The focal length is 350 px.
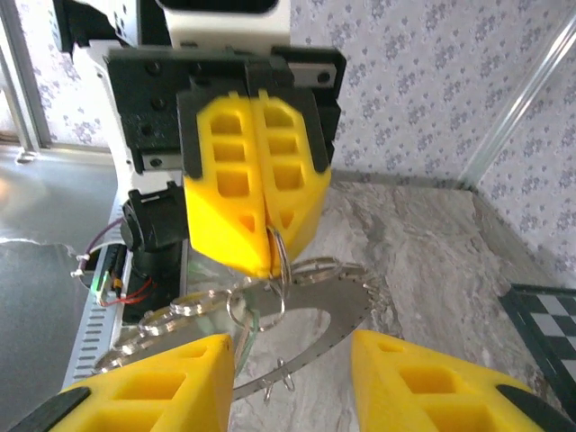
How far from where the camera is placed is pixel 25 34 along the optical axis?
0.569 meters

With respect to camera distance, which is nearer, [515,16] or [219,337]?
[219,337]

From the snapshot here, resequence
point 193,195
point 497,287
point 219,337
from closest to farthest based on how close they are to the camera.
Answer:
point 219,337 < point 193,195 < point 497,287

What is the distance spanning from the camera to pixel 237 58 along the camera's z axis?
14.1 centimetres

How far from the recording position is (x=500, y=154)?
877 mm

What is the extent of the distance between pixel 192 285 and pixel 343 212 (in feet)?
1.143

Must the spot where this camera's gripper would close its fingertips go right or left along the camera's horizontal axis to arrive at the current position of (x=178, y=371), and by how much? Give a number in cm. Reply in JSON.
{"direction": "left", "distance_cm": 2.4}

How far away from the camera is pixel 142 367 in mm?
72

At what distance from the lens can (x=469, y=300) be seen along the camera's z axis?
62.2 cm

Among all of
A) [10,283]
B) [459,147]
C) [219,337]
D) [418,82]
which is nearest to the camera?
[219,337]

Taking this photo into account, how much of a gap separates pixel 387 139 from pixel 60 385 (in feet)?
2.484

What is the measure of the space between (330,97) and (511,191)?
0.845 metres

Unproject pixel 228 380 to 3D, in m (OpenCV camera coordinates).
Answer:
(-0.015, 0.041, 0.087)

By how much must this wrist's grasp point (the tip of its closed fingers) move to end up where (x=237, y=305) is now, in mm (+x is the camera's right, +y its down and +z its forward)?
(-18, -6, 22)

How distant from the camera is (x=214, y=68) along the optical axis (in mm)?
140

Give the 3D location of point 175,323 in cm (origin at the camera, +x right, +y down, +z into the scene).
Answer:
(-3.7, 3.5, 11.4)

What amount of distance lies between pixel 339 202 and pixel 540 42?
534mm

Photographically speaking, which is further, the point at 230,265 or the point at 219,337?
the point at 230,265

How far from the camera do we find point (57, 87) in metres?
0.630

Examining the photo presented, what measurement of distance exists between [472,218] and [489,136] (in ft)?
0.728

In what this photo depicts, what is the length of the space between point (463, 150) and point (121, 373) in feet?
3.202

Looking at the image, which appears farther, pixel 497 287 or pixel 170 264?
pixel 497 287

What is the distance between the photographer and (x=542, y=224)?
76.4 cm

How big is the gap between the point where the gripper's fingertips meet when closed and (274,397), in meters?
0.384

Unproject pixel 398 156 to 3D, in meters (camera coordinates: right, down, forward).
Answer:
(0.271, -0.150, 0.874)

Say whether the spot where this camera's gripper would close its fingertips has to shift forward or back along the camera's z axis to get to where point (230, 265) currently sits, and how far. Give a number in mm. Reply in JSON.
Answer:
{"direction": "forward", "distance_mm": 29}

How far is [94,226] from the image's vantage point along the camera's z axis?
22.22 inches
